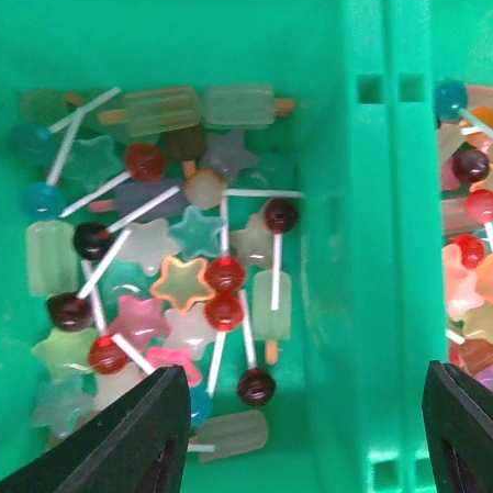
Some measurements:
The axial distance from the jaws to the green plastic bin at (356, 42) is 0.037 meters.
In the plane perpendicular to the gripper's axis, the tool must move to align with the green plastic bin at (356, 42) by 0.011 meters right and 0.070 meters up.
